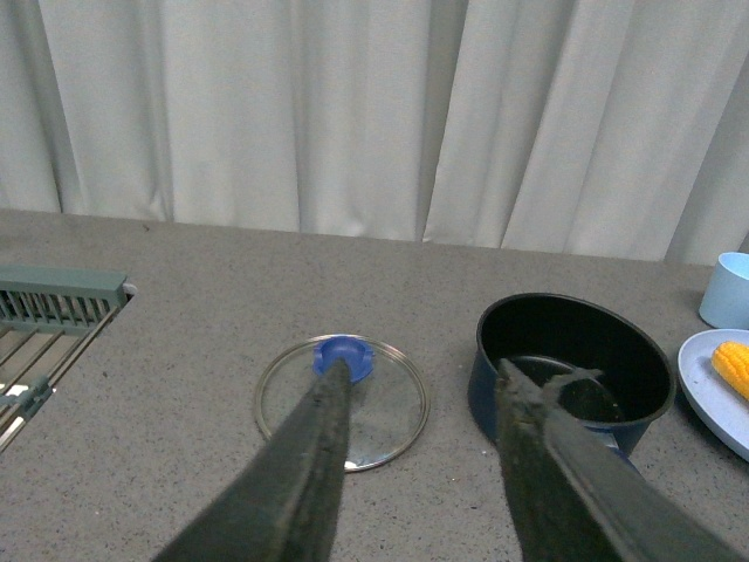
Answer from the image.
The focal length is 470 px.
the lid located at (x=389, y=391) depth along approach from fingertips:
28 cm
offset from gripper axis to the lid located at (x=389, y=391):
right by 1 cm and down by 26 cm
